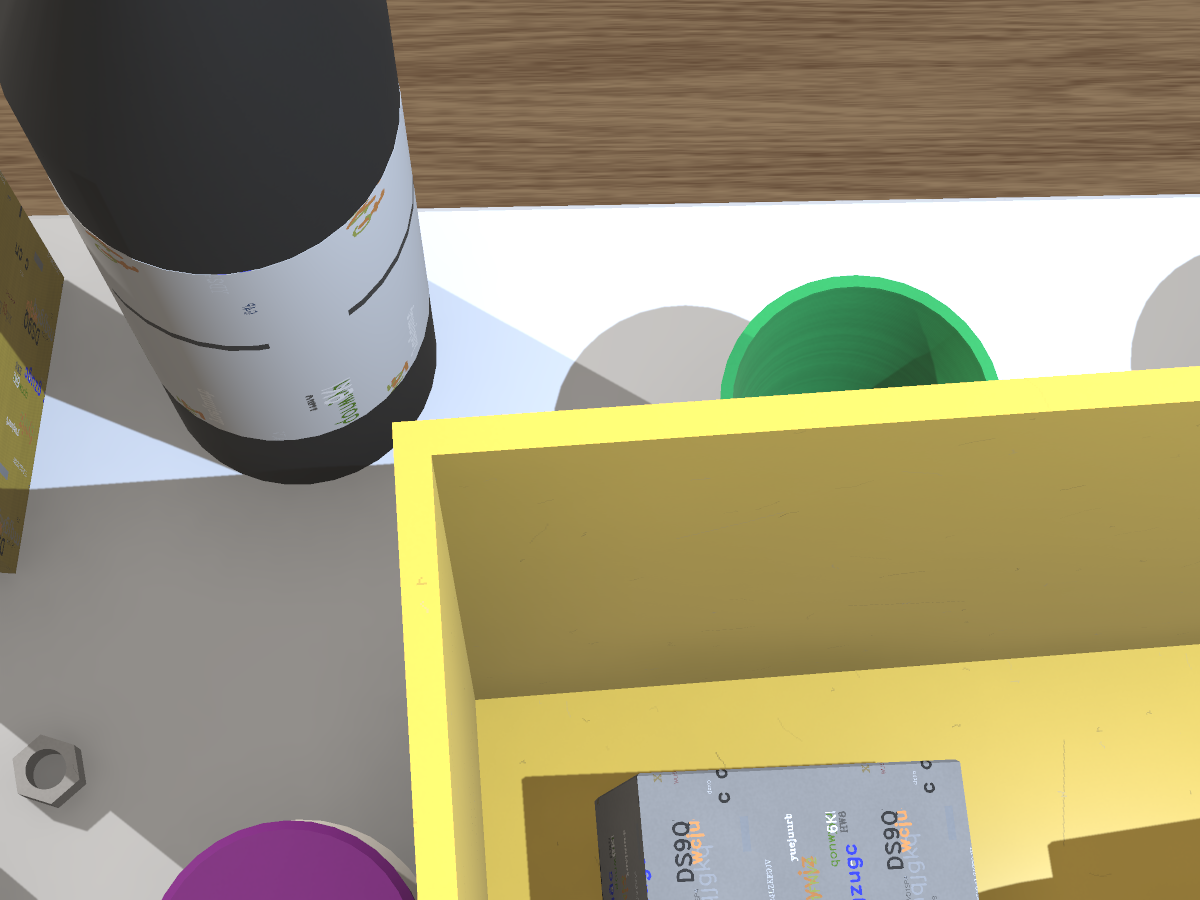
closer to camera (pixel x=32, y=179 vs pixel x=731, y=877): pixel x=731, y=877
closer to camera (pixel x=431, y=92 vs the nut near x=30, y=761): the nut near x=30, y=761
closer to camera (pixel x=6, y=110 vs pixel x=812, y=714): pixel x=812, y=714
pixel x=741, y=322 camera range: 56.7cm
